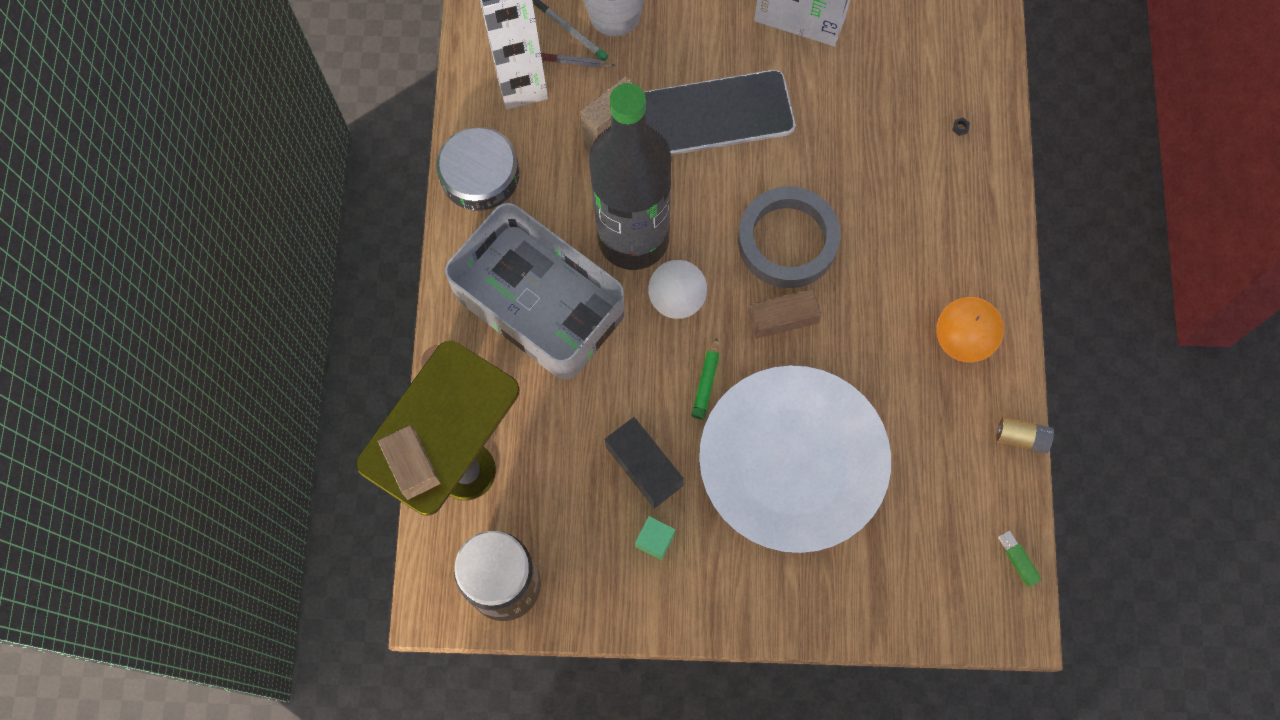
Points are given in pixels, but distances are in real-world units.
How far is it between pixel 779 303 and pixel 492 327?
0.29m

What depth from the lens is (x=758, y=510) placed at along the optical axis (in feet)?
4.37

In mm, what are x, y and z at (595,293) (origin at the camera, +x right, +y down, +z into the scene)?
(-46, -69, 1405)

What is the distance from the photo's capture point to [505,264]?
1416 millimetres

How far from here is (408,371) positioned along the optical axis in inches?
92.74

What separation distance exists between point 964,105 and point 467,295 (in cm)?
57.6

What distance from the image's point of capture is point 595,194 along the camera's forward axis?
4.205ft

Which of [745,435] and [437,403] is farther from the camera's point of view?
[745,435]

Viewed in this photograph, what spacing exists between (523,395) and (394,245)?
112.3cm

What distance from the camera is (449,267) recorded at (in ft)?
4.47

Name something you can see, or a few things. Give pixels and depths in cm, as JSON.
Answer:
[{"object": "plate", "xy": [795, 459], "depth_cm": 134.9}, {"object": "battery", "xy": [1025, 435], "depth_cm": 133.2}]

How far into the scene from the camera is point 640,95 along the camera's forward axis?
114.0 centimetres

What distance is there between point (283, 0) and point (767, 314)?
1.08 meters

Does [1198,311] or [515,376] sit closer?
[515,376]

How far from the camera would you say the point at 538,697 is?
2.19 metres

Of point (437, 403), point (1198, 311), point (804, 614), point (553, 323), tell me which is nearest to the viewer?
point (437, 403)

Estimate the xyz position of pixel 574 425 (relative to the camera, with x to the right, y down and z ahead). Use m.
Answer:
(-0.066, 0.066, 1.367)

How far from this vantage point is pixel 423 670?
7.232 ft
